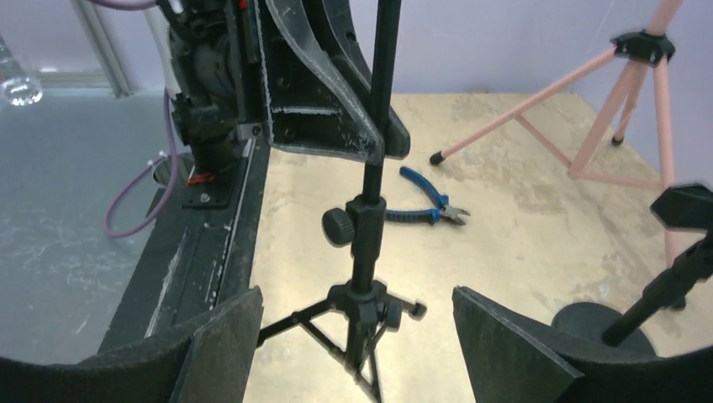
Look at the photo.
Of the pink tripod legs at pixel column 608, row 115 and pixel column 353, row 68, the one with the larger depth is the pink tripod legs at pixel column 608, row 115.
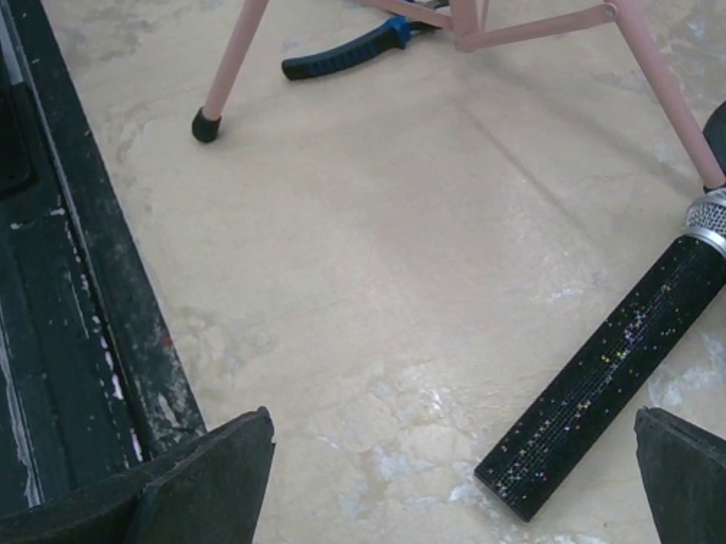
Of the black silver-headed mic at pixel column 628, row 352 and pixel column 575, row 243, the one with the larger depth is pixel column 575, row 243.
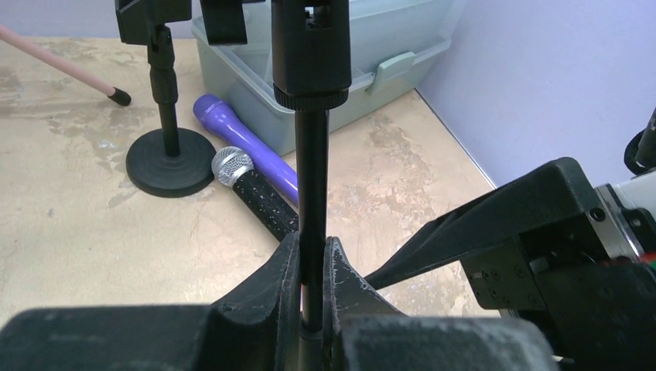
Of pixel column 482, row 181 and pixel column 150, row 252, the one with the larger depth is pixel column 482, row 181.
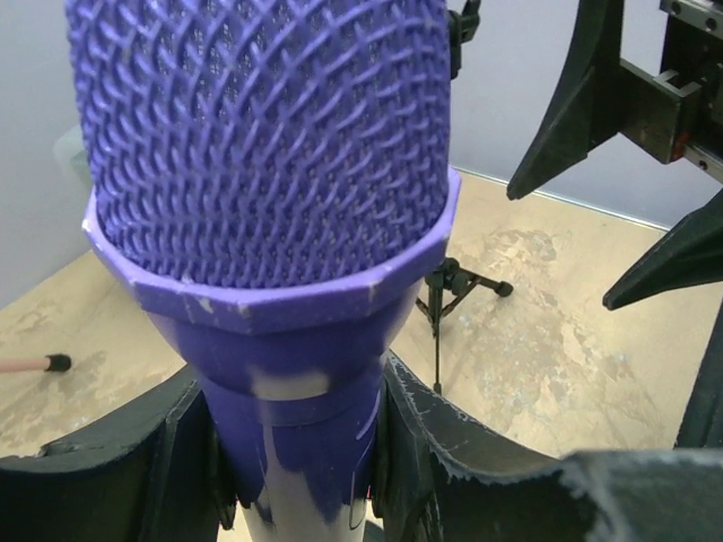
Of pixel column 469, row 229 and the purple mic at pixel column 263, row 169, the one with the larger depth is pixel column 469, row 229.
